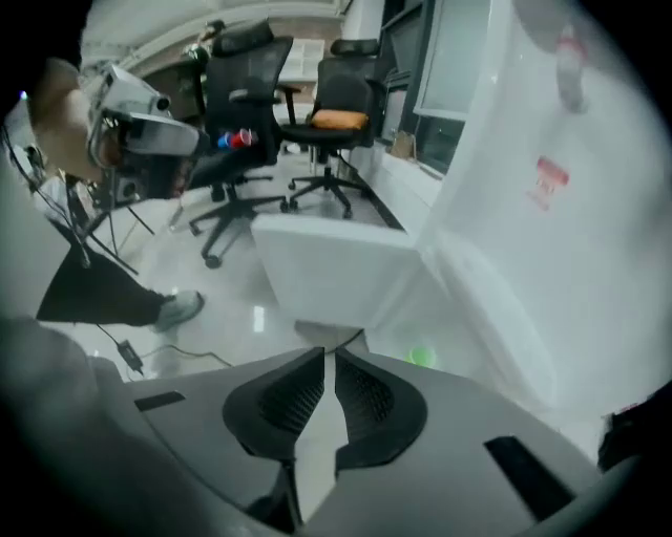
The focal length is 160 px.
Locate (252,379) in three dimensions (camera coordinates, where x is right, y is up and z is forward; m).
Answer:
(-0.038, -0.051, 0.060)

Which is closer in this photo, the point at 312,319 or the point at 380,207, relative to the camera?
the point at 312,319

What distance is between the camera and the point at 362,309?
0.39 metres

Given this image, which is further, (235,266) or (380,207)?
(380,207)

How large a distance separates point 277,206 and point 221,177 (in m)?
0.66

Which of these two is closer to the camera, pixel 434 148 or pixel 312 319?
pixel 312 319

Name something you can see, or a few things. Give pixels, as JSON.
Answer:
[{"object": "cup", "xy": [422, 357]}]

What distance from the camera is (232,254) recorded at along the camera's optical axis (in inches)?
27.46

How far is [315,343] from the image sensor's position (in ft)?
1.57

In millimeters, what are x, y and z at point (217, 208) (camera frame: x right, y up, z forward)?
(-661, 350, 753)

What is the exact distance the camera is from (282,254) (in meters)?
0.28

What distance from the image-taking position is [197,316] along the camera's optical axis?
0.48 meters

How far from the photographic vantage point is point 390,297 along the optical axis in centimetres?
33.7

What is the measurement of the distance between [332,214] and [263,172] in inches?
43.31

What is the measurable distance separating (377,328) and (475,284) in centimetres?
38.2

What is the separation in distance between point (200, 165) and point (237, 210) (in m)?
0.37

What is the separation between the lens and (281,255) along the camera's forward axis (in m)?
0.28

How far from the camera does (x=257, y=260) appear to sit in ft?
2.24
